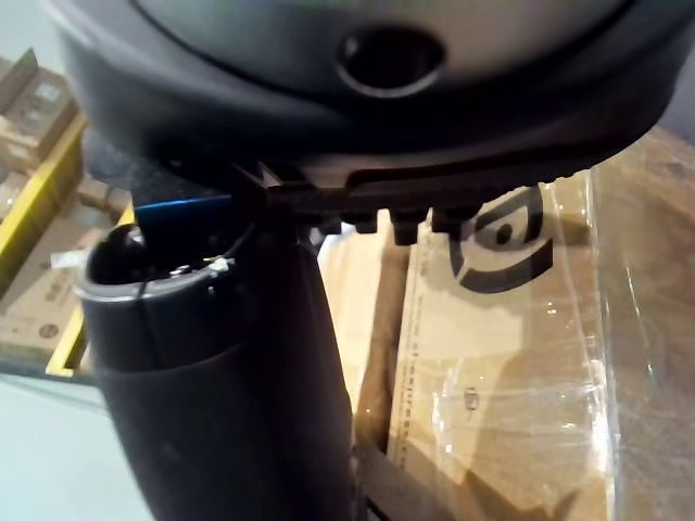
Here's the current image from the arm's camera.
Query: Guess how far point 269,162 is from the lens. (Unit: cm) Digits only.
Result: 6
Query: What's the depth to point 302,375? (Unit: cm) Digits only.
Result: 7
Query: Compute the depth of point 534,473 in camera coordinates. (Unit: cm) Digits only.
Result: 11
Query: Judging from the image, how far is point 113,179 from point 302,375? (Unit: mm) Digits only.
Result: 51
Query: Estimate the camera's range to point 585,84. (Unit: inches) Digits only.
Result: 2
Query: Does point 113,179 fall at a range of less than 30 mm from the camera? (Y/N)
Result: N
